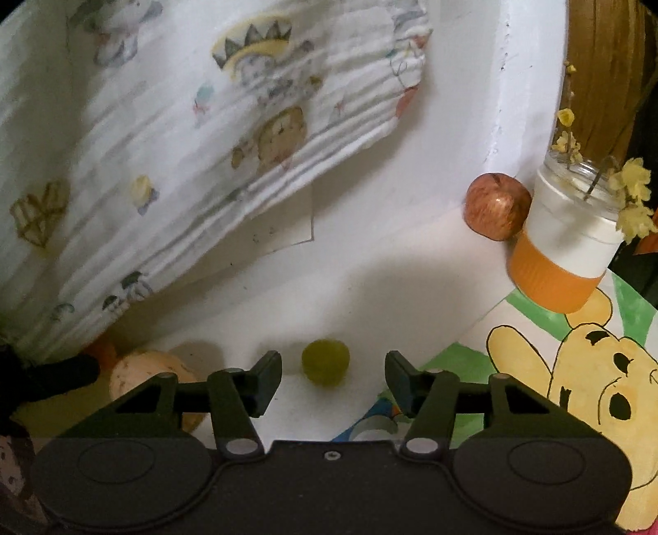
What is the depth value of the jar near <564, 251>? 0.162 m
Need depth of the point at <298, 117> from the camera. 0.132 m
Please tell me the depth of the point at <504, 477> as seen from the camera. 0.042 m
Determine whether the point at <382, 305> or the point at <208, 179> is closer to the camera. the point at <208, 179>
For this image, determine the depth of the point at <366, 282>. 0.224 m
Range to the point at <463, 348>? 0.180 m
